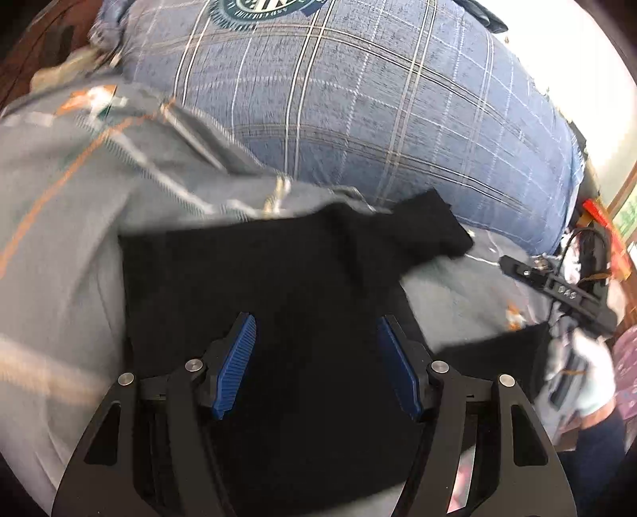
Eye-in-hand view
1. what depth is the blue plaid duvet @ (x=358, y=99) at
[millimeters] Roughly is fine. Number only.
277
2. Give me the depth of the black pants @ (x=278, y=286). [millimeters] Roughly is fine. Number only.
197
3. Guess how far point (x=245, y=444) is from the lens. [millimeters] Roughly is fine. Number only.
121
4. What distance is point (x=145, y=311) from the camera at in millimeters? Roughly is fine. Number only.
148
